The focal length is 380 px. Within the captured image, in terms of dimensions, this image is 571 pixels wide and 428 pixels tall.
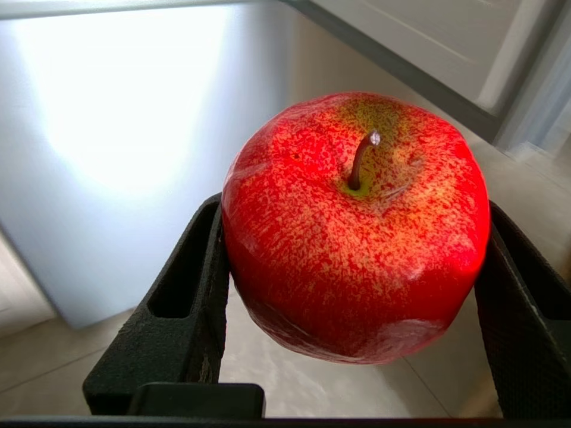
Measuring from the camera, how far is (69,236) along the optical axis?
847mm

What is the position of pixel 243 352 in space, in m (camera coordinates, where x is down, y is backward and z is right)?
(0.369, -1.037, -0.111)

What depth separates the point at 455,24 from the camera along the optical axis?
387 millimetres

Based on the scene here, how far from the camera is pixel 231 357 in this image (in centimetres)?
101.5

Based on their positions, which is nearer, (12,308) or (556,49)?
(556,49)

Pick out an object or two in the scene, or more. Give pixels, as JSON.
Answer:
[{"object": "red apple", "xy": [354, 238]}]

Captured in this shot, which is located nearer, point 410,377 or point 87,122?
point 87,122

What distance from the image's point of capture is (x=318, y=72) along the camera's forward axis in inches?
38.43

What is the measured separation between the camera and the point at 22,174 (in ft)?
2.343

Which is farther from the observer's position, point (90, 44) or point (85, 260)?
point (85, 260)

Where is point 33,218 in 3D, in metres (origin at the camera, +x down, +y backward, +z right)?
(0.009, -0.780, -0.485)

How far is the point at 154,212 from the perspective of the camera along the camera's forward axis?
91.5 cm

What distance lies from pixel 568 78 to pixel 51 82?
27.27 inches

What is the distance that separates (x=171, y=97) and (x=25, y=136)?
246 millimetres

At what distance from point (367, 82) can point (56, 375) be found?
1.099 m

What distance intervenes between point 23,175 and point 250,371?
66.8cm

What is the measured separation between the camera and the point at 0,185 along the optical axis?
2.328 feet

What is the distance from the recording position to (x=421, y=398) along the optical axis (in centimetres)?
95.4
